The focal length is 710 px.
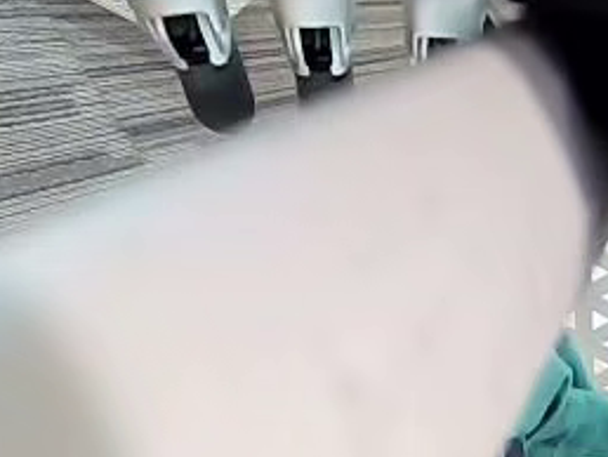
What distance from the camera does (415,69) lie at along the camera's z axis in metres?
0.066

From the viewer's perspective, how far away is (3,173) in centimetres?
67.2

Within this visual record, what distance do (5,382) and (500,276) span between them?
0.038 meters

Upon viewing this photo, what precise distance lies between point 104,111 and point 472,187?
2.449 ft

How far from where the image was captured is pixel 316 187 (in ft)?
0.185

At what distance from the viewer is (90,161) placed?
730 mm

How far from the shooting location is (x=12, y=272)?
5.1cm

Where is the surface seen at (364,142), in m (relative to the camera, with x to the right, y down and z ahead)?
(0.005, -0.007, 0.059)

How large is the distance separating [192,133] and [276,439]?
2.599 feet

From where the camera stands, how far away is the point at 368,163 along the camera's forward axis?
58mm

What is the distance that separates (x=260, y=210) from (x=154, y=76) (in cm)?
80.8

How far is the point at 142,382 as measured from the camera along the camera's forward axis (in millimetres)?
47

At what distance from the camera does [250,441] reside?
0.049 meters

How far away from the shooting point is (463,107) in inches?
2.39

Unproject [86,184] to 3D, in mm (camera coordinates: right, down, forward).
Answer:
(-201, -38, 718)

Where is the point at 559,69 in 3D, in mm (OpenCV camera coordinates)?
(24, -15, 66)

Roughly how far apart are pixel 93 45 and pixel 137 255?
795 millimetres

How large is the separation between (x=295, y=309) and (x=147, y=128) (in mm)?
762
